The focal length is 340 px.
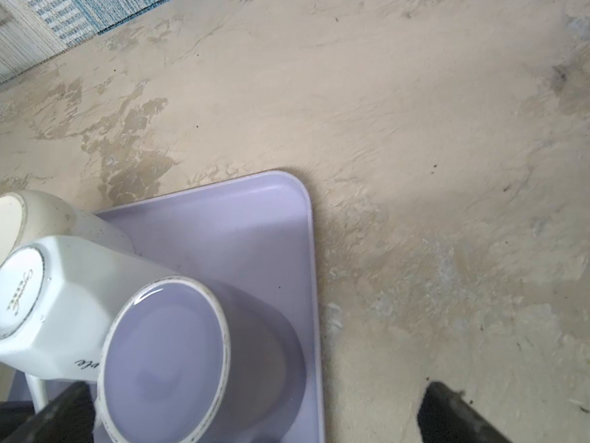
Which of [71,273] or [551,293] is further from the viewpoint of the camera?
[551,293]

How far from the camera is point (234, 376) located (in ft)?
0.460

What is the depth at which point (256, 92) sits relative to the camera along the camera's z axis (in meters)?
0.322

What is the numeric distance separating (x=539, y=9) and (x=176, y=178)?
313 mm

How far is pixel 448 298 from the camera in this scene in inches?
8.16

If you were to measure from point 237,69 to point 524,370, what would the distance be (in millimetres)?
322

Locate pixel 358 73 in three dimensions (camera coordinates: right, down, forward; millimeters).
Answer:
(51, -117, 290)

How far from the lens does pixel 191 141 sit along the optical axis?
1.067 ft

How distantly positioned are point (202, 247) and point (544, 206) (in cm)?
22.7

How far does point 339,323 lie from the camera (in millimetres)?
219

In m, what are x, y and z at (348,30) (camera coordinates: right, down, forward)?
(0.047, -0.165, 0.314)

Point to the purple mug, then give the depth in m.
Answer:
[167, 364], 0.148 m

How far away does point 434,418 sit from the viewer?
0.095m

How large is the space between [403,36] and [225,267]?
23.2cm

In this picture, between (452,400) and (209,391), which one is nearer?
(452,400)

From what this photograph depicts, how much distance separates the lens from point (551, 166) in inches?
8.61

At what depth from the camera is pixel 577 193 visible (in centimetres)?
20.9
